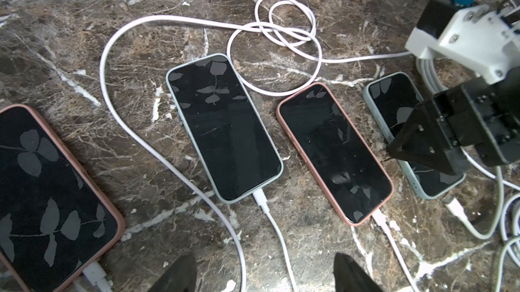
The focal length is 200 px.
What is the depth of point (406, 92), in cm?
26.9
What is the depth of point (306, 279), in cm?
19.5
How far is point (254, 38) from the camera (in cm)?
26.3
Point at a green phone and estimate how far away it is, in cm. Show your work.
Pixel: (224, 124)
Opposite edges: (191, 61), (254, 189)
Apparent size = sqrt((254 - 191)^2 + (189 - 61)^2) = 143 px
Real size: about 14.9 cm
Distance from the camera = focal length * real size / apparent size = 200 * 14.9 / 143 = 20.8 cm
